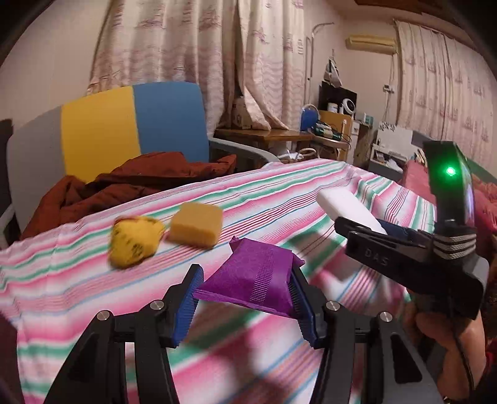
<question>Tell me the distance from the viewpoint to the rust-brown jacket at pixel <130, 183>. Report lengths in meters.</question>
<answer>0.421 meters</answer>
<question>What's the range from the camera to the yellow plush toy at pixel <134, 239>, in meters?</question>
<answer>0.182 meters</answer>
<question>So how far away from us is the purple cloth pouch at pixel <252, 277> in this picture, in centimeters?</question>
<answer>9.7 centimeters</answer>
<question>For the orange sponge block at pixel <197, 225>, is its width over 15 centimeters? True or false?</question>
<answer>False</answer>
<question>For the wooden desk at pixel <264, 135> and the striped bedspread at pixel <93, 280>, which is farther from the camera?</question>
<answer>The wooden desk</answer>
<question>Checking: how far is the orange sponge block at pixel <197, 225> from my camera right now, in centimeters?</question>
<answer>22.3 centimeters</answer>
